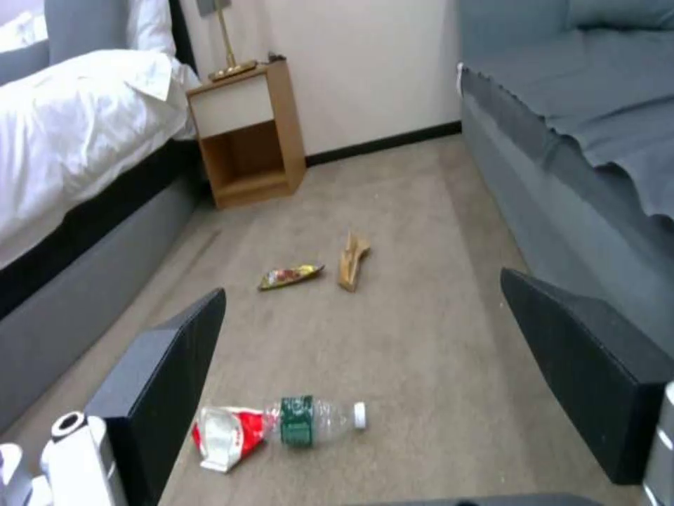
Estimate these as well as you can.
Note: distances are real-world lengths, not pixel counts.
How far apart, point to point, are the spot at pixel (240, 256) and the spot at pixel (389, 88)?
3.2 feet
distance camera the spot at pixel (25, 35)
5.4 feet
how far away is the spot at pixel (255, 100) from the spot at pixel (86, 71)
2.0 feet
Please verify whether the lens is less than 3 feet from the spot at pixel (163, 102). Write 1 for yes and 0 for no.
0
